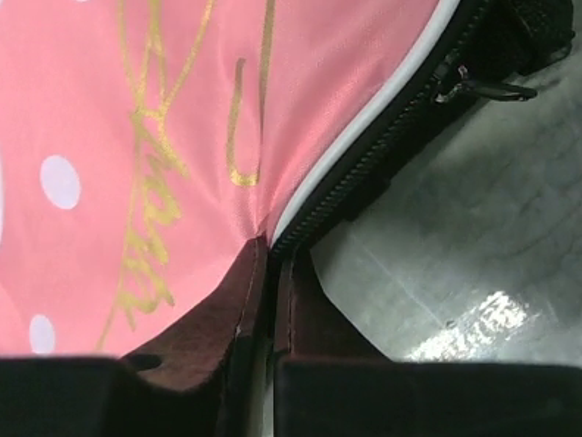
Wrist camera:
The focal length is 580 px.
**Which has the lower depth value, the point at (x=479, y=221) or the point at (x=174, y=236)? Answer in a sentence.**
The point at (x=479, y=221) is nearer.

**I want to know how far the point at (x=63, y=50) is from the camera. Tell me briefly.**
Around 18.5 centimetres.

**Tell me whether the point at (x=230, y=11) is closer to the camera than the point at (x=545, y=58). (Y/N)**
N.

**Am I right that the point at (x=106, y=46) is closer to the camera than the point at (x=490, y=197), or not? (Y/N)**
N.

